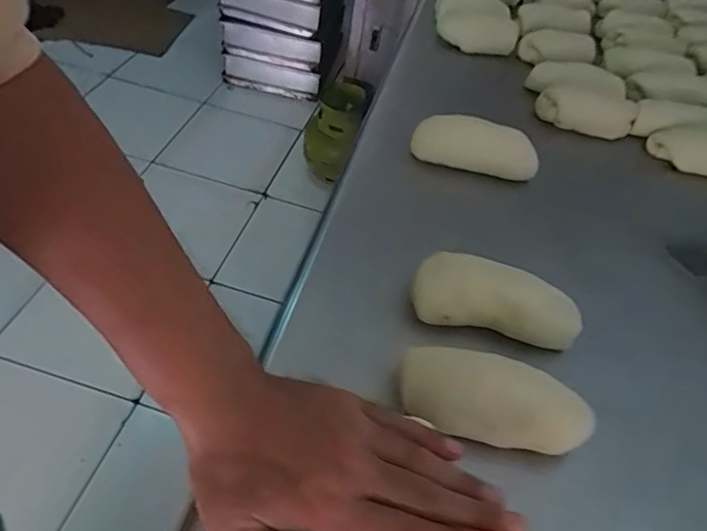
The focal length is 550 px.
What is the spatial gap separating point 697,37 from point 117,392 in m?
1.37

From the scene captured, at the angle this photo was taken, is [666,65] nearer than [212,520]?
No

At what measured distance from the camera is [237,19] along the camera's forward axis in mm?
2172

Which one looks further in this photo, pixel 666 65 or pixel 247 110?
pixel 247 110

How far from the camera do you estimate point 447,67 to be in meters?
0.83

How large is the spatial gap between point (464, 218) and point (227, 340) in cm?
41.3

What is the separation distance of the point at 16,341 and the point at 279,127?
1.29 metres

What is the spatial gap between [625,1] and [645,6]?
1.47 inches

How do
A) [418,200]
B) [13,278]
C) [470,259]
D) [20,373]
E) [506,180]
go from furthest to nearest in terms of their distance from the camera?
[13,278], [20,373], [418,200], [506,180], [470,259]

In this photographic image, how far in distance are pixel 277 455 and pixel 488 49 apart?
0.68 m

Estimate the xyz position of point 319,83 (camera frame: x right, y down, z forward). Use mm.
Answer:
(-136, -728, 2219)

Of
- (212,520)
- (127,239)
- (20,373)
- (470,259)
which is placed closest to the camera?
(212,520)

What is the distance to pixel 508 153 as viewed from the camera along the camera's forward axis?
544mm

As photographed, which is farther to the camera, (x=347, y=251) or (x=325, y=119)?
(x=325, y=119)

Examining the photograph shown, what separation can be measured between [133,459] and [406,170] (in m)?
0.96

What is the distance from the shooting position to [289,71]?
88.31 inches

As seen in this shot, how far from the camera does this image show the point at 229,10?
2.16 m

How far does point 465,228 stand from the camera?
67.5 cm

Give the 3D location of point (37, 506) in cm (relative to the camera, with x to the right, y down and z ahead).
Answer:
(-66.3, 50.6, 116.4)

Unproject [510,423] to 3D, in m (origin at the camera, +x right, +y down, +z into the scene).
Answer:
(0.101, 0.102, 0.358)

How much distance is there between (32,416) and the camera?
1.27m

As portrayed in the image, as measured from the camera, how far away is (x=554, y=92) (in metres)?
0.65

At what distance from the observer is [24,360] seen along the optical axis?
1.36 metres
